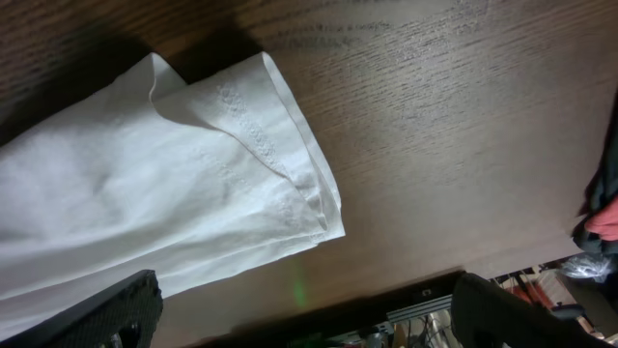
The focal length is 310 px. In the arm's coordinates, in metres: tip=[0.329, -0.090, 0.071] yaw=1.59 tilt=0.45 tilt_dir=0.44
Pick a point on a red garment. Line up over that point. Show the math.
Red garment: at (602, 225)
Going straight down, the gripper lands at: (277, 141)
Gap right in the image ≈ 0.282 m
Gap up in the image ≈ -0.144 m
Image right, in the arm's axes = (cos(yaw), sin(yaw)) = (cos(1.59), sin(1.59)) = (-0.019, 1.000)
Image up, in the arm's axes = (-sin(yaw), cos(yaw)) = (-1.000, -0.019)
Move = gap right × image right + gap up × image up = 0.282 × (-0.019, 1.000) + (-0.144) × (-1.000, -0.019) = (0.139, 0.285) m
New position = tip + move = (0.329, -0.090) + (0.139, 0.285) = (0.468, 0.195) m
Distance to move = √(0.139² + 0.285²) = 0.317 m
Already lined up (within 0.02 m)? 0.317 ≥ 0.02, so no
